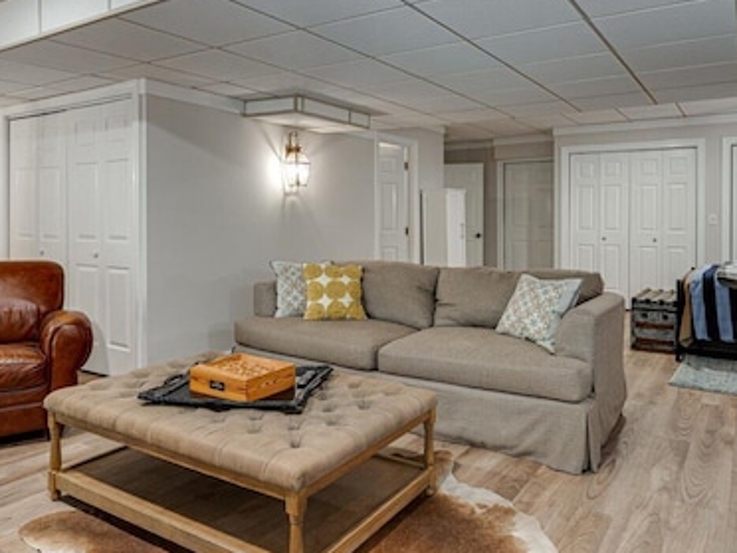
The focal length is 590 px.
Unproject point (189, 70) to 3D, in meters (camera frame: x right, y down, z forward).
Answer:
(-1.22, -1.42, 4.02)

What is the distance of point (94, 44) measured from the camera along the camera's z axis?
337cm

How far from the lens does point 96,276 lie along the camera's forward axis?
4879 millimetres

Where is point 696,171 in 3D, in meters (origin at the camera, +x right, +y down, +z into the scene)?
(3.79, -1.21, 6.54)

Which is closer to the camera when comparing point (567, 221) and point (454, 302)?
point (454, 302)

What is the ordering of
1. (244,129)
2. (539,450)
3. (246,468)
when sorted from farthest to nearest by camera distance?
(244,129) → (539,450) → (246,468)

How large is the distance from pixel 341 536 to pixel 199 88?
3553 millimetres

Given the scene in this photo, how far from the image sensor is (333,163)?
612cm

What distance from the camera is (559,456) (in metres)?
2.92

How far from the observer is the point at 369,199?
6.62 meters

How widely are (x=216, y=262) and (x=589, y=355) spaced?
317cm

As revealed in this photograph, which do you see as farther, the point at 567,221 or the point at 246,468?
the point at 567,221

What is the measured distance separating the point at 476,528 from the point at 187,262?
3207mm

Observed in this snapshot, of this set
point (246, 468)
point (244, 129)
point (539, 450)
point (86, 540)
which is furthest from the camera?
point (244, 129)

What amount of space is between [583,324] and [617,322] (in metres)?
0.46

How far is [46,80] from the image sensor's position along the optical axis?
4.33 meters

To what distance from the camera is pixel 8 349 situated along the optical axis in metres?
3.45

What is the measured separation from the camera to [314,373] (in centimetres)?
282

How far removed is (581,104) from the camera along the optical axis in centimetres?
523

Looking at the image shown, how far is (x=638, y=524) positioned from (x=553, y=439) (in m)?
0.58

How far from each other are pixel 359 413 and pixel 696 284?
3662 millimetres

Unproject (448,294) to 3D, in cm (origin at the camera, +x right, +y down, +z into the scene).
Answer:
(55, 11, 401)
